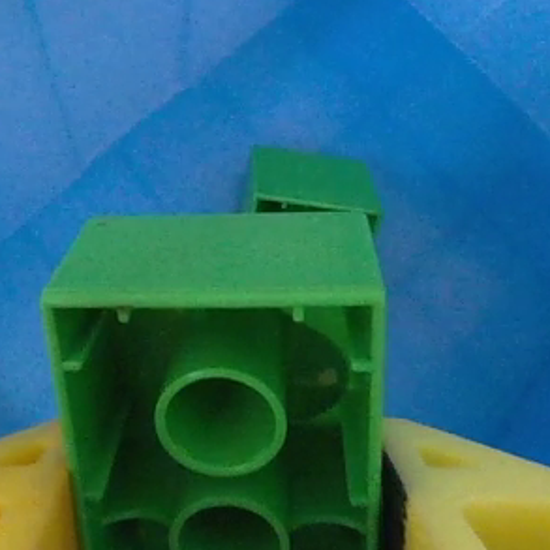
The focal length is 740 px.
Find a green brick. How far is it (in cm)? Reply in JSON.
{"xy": [214, 293], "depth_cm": 6.9}
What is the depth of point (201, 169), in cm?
20.9
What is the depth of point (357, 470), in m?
0.07
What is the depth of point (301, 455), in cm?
8.2
